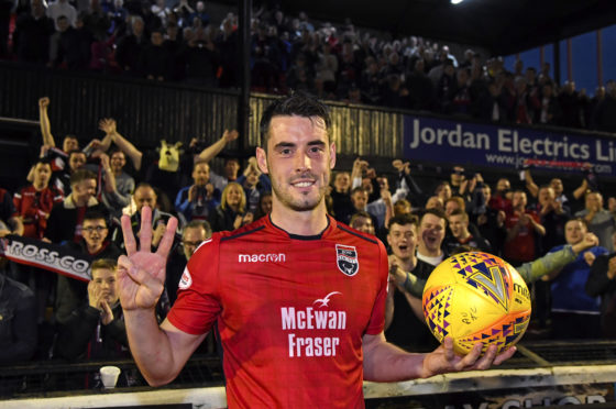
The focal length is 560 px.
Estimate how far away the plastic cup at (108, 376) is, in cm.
359.4
